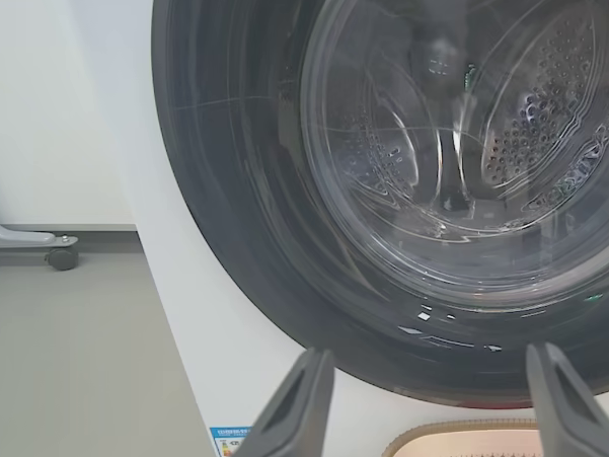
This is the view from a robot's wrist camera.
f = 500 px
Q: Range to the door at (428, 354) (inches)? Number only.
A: 16.0
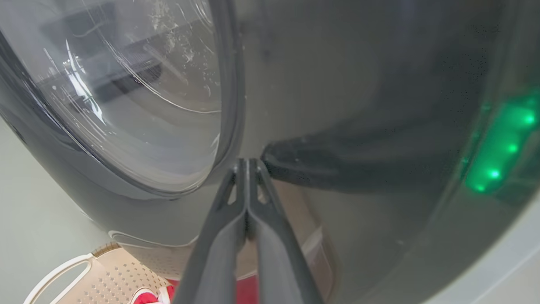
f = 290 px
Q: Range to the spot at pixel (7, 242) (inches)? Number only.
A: 19.3
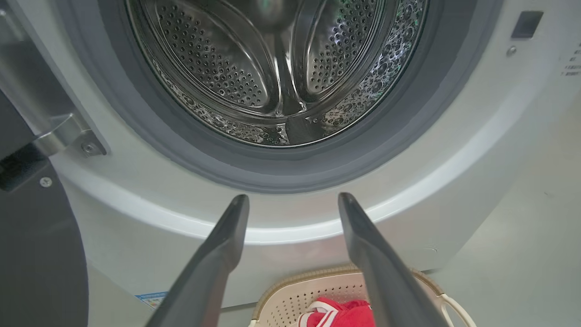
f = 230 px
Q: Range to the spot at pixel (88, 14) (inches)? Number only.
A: 5.2
